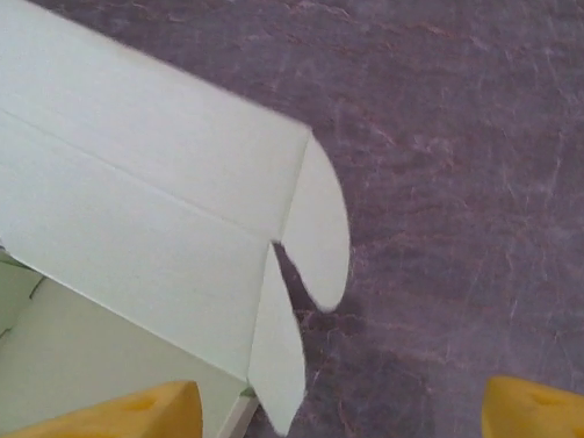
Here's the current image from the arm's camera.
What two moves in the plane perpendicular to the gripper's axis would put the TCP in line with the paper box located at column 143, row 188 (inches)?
2.5 left and 0.8 up

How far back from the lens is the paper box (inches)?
5.7

